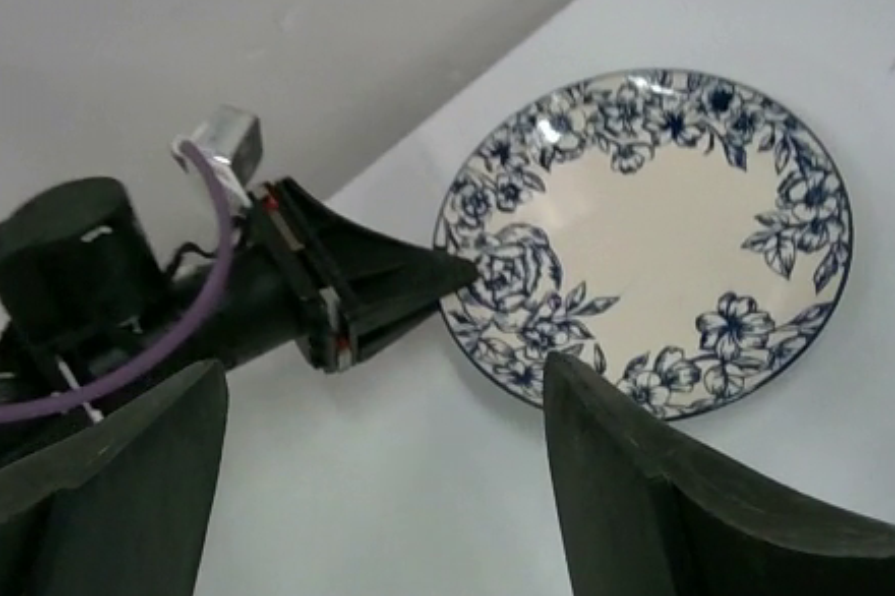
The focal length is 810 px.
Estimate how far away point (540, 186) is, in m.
0.505
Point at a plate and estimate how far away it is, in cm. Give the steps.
Location: (653, 234)
Endpoints: (437, 222), (850, 260)
Size in pixels = sqrt((850 - 437)^2 + (260 - 222)^2) = 415 px
True size: about 23.0 cm
Depth = focal length * true size / size in pixels = 810 * 23.0 / 415 = 44.9 cm
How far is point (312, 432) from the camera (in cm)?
52.9
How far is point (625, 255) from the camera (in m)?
0.471
